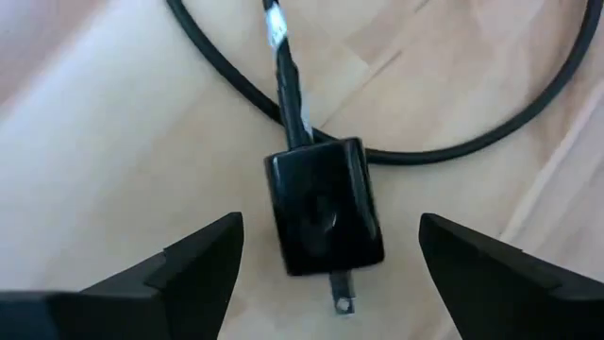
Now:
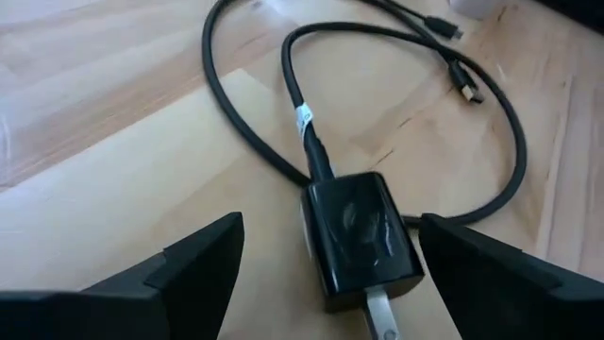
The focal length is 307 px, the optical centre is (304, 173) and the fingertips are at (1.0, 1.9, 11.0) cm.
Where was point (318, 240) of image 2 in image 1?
[280, 223]
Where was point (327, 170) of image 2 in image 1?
[298, 124]
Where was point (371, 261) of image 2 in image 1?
[328, 250]
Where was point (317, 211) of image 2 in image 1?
[279, 190]
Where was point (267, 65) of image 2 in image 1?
out of view
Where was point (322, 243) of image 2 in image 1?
[283, 227]
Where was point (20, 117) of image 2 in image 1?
out of view
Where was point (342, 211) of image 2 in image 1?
[304, 192]
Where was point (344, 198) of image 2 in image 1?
[307, 177]
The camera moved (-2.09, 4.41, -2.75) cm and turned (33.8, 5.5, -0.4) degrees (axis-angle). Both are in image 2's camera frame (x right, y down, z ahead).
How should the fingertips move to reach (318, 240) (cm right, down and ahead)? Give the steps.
Same point in image 1: (280, 223)
Lens distortion: small
With the camera's turn undone = (280, 223) rotated by (-33.8, -5.5, 0.4) degrees = (234, 463)
Parallax in y = 463 − 240 = 223 px
Pixels from centre = 463 − 173 = 290 px
Depth = (focal length × move down − pixels from centre × move ahead) ÷ parallax = (307 × 4.41 − 290 × (-2.75)) ÷ 223 = (1353.87 − (-797.5)) ÷ 223 = 2151.37 ÷ 223 = 9.6 cm
Right of the camera = (x − centre x) × depth ÷ focal length = (318 − 304) × 9.6 ÷ 307 = 0.4 cm
Down from the camera = (y − centre y) × depth ÷ focal length = (240 − 173) × 9.6 ÷ 307 = 2.1 cm
Offset = (right, down, depth) − fingertips = (0.4, 2.1, 9.6) − (1.0, 1.9, 11.0) = (-0.6, 0.2, -1.4) cm
Between the fingers? yes
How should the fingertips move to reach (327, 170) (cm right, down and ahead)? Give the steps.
Same point in image 1: (298, 124)
Lens distortion: small
With the camera's turn undone = (298, 124) rotated by (-33.8, -5.5, 0.4) degrees = (265, 315)
Parallax in y = 315 − 170 = 145 px
Pixels from centre = 315 − 173 = 142 px
Depth = (focal length × move down − pixels from centre × move ahead) ÷ parallax = (307 × 4.41 − 142 × (-2.75)) ÷ 145 = (1353.87 − (-390.5)) ÷ 145 = 1744.37 ÷ 145 = 12.0 cm
Right of the camera = (x − centre x) × depth ÷ focal length = (327 − 304) × 12.0 ÷ 307 = 0.9 cm
Down from the camera = (y − centre y) × depth ÷ focal length = (170 − 173) × 12.0 ÷ 307 = -0.1 cm
Offset = (right, down, depth) − fingertips = (0.9, -0.1, 12.0) − (1.0, 1.9, 11.0) = (-0.1, -2.0, 1.0) cm
Between the fingers? no
